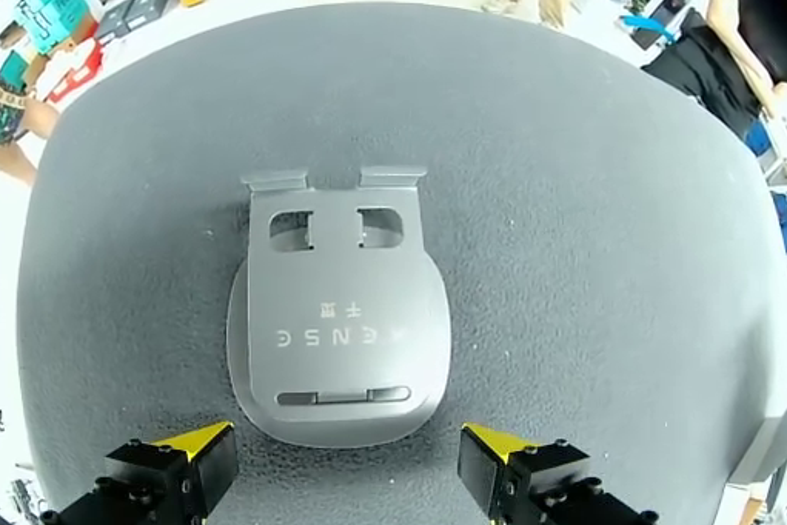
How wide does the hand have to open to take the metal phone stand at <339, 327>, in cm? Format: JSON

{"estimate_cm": 8.4}

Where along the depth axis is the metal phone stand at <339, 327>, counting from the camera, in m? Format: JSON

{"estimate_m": 0.101}

